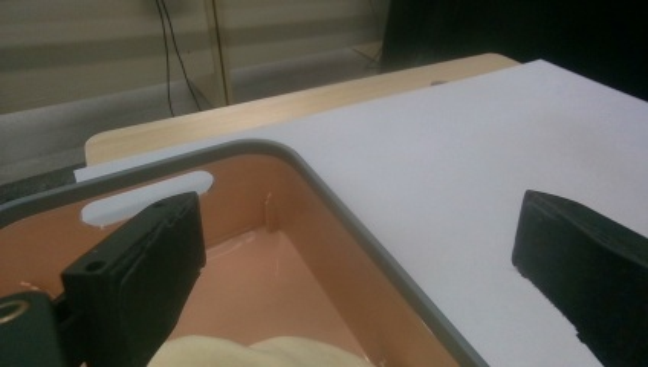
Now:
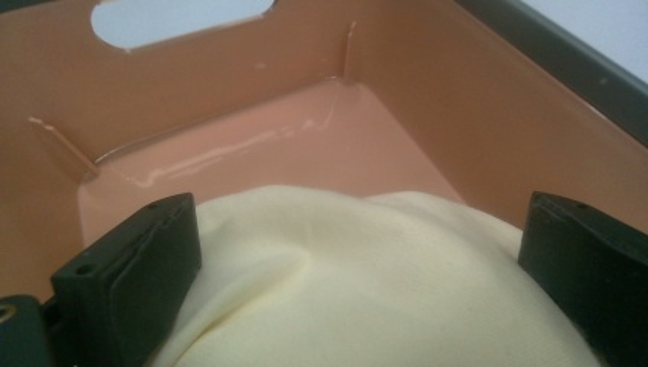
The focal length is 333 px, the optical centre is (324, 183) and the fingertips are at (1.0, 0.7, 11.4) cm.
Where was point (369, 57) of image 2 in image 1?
[282, 215]
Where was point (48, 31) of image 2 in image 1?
[48, 224]
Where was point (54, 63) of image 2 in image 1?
[47, 242]
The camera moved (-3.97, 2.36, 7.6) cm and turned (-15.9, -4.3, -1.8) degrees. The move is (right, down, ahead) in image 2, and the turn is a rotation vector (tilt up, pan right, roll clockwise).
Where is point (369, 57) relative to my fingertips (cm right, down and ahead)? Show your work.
Same point in image 1: (282, 215)
Lens distortion: small
Corrected for the turn = (282, 215) rotated by (15.9, 4.3, 1.8) degrees = (307, 121)
Parallax in y = 121 - 57 = 64 px
Pixels from centre = 121 - 183 = -62 px
Depth = (focal length * move down - pixels from centre * move ahead) / parallax = (333 * 2.36 - (-62) * 7.6) / 64 = (785.88 - (-471.2)) / 64 = 1257.08 / 64 = 19.6 cm
Right of the camera = (x - centre x) * depth / focal length = (369 - 324) * 19.6 / 333 = 2.6 cm
Down from the camera = (y - centre y) * depth / focal length = (57 - 183) * 19.6 / 333 = -7.4 cm
Offset = (right, down, depth) - fingertips = (2.6, -7.4, 19.6) - (1.0, 0.7, 11.4) = (1.6, -8.1, 8.2) cm
Between the fingers? no
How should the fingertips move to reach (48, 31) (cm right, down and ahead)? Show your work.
Same point in image 1: (48, 224)
Lens distortion: small
Corrected for the turn = (48, 224) rotated by (15.9, 4.3, 1.8) degrees = (86, 123)
Parallax in y = 123 - 31 = 92 px
Pixels from centre = 123 - 183 = -60 px
Depth = (focal length * move down - pixels from centre * move ahead) / parallax = (333 * 2.36 - (-60) * 7.6) / 92 = (785.88 - (-456)) / 92 = 1241.88 / 92 = 13.5 cm
Right of the camera = (x - centre x) * depth / focal length = (48 - 324) * 13.5 / 333 = -11.2 cm
Down from the camera = (y - centre y) * depth / focal length = (31 - 183) * 13.5 / 333 = -6.2 cm
Offset = (right, down, depth) - fingertips = (-11.2, -6.2, 13.5) - (1.0, 0.7, 11.4) = (-12.2, -6.9, 2.1) cm
Between the fingers? no
